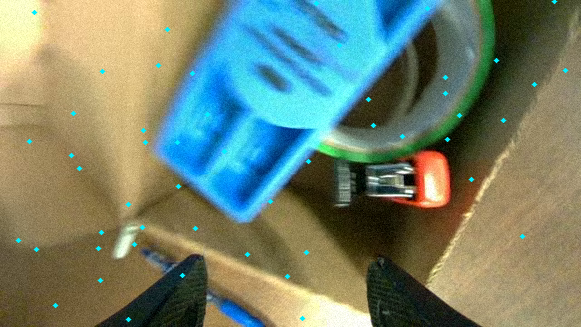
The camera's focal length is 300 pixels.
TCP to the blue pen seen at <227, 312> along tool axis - 10.6 centimeters
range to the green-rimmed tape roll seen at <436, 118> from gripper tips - 8.4 centimeters
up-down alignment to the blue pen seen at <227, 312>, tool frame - 16.2 centimeters down
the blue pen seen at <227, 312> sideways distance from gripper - 5.7 centimeters to the left
